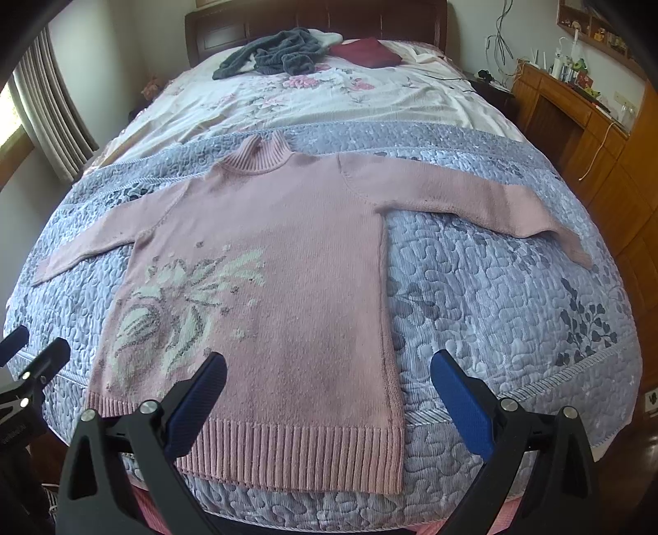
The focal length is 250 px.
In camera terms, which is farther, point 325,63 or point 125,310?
point 325,63

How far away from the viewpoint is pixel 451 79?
83.4 cm

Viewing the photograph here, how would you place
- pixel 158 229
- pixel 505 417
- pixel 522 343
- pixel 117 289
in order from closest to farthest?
pixel 505 417, pixel 522 343, pixel 117 289, pixel 158 229

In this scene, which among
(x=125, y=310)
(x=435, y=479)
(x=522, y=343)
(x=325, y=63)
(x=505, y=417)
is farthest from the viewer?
(x=325, y=63)

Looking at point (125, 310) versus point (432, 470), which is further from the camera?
point (125, 310)

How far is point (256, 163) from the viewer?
49.2 cm

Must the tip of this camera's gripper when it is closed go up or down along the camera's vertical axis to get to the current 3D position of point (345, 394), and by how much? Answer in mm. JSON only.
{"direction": "down", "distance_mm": 85}

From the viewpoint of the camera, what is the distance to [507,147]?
49.1 centimetres

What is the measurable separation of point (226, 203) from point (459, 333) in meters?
0.44

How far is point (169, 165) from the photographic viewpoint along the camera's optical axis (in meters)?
0.51

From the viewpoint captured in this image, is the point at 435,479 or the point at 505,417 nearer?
the point at 505,417

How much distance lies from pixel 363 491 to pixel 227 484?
0.511 feet

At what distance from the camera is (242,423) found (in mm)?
232

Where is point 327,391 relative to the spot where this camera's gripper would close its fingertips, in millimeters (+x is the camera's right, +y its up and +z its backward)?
(-3, -83, -122)

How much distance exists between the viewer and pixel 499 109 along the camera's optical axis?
1214 millimetres

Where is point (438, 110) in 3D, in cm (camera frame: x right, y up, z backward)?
(33.8, 52.4, -59.5)

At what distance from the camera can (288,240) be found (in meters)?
0.36

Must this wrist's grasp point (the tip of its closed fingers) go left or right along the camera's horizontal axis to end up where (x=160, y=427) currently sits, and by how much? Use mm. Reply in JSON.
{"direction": "left", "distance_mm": 57}

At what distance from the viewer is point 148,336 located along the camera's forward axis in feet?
0.90

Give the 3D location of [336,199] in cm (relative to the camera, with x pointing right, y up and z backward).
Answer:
(1.2, 13.2, -39.6)

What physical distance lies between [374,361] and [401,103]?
74.1 centimetres

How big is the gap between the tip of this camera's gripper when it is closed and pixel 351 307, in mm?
163

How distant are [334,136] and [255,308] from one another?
0.45 m

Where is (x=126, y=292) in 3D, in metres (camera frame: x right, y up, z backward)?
(-0.323, -0.020, -0.306)

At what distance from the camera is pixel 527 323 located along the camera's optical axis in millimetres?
255

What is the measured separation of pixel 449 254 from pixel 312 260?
0.19m

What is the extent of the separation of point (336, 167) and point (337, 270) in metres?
0.23
